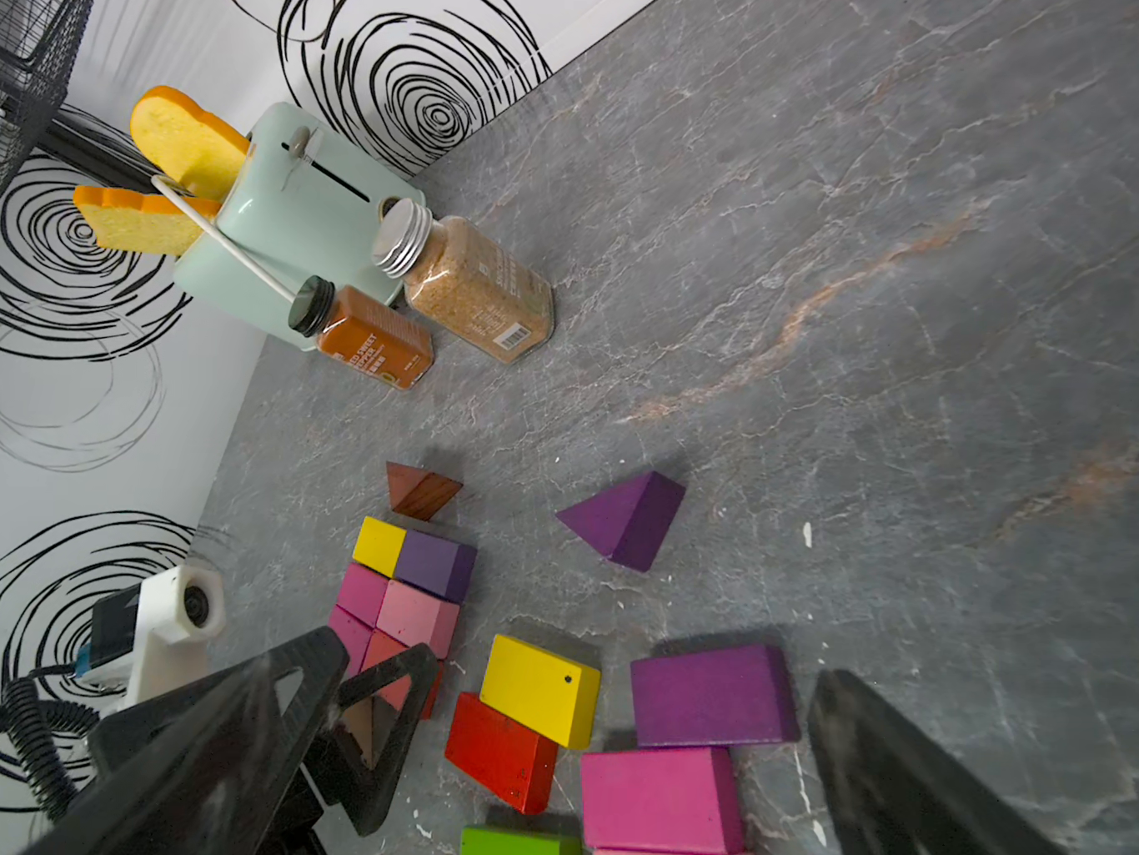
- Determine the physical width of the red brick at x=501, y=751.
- about 1.3 inches
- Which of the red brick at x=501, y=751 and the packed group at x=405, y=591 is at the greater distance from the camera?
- the packed group
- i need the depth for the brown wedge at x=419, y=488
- about 14.3 inches
